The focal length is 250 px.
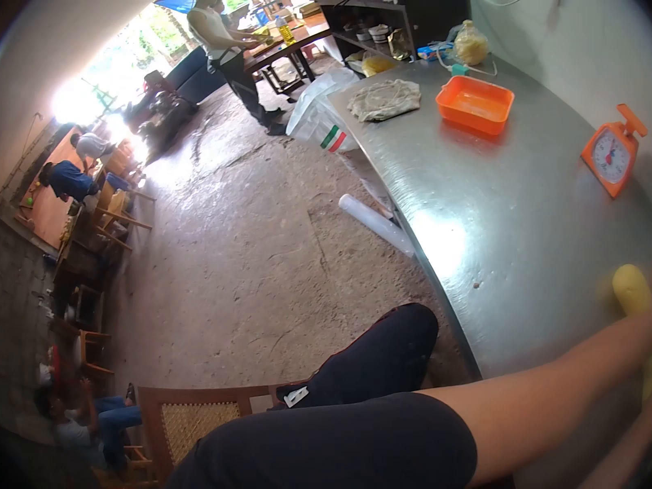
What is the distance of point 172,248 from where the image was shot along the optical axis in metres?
1.84

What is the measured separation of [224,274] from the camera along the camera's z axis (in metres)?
1.51

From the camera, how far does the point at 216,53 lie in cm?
133.1

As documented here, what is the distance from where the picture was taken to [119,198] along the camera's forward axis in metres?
2.19

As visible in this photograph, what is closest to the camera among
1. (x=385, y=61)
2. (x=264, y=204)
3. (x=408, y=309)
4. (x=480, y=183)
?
(x=480, y=183)

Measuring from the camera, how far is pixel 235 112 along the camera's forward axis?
8.819 ft

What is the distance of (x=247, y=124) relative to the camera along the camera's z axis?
2384mm

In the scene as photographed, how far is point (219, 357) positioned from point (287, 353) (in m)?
0.45

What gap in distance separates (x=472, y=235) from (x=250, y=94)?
2.03m

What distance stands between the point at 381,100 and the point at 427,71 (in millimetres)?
236

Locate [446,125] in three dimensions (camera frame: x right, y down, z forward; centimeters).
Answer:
(25.1, -25.0, 43.8)

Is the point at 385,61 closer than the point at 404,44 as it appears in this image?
No

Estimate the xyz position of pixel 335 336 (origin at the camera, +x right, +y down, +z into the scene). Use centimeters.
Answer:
(4.0, 42.7, 111.0)

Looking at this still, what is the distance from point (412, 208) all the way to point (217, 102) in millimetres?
3941

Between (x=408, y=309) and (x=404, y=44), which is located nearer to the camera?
(x=408, y=309)

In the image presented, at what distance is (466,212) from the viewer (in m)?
0.35

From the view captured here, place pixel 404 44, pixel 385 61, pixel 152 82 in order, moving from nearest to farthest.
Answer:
pixel 404 44, pixel 385 61, pixel 152 82

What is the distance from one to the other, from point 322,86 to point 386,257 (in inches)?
32.88

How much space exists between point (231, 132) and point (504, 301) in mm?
2849

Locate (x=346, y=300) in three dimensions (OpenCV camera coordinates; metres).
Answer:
(0.096, 0.269, 1.181)

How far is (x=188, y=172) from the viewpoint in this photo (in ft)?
7.86

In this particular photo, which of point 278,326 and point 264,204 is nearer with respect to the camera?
point 278,326

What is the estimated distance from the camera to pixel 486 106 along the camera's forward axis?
40.7 cm
